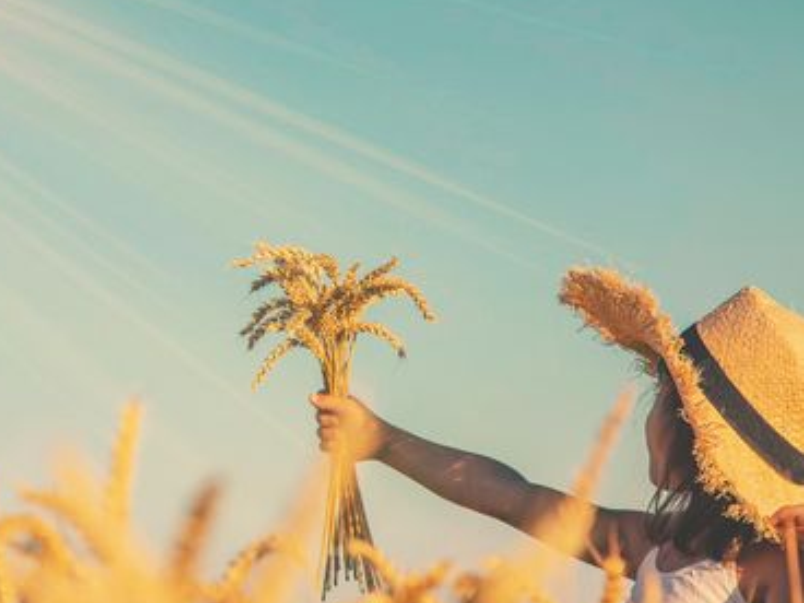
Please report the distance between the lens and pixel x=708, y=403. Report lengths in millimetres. It's about 2121 millimetres away.
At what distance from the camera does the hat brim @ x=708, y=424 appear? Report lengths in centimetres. I'd estimate 208.9 centimetres.
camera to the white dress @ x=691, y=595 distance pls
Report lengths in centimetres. Depth: 210.4 centimetres.
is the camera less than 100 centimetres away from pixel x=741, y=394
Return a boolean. False
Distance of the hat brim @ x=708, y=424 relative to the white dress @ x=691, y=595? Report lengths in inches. My estimate is 7.8 inches.
